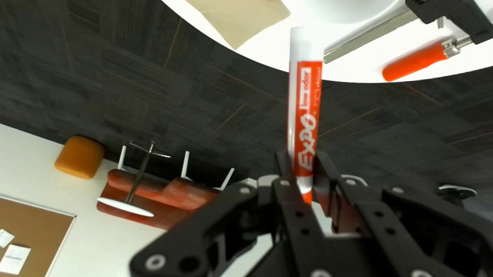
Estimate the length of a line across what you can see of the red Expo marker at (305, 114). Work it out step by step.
True size: about 1.7 cm
Edge pixels: (287, 114), (319, 115)
Size in pixels = sqrt((319 - 287)^2 + (115 - 114)^2) = 32 px
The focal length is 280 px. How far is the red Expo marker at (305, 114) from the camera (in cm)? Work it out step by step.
Distance from the camera = focal length * true size / size in pixels = 280 * 1.7 / 32 = 14.9 cm
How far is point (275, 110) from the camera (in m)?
2.369
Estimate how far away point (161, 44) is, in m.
1.867
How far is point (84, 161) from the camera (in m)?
4.904
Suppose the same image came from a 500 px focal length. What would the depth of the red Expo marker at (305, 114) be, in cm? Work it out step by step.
Distance from the camera = focal length * true size / size in pixels = 500 * 1.7 / 32 = 26.6 cm
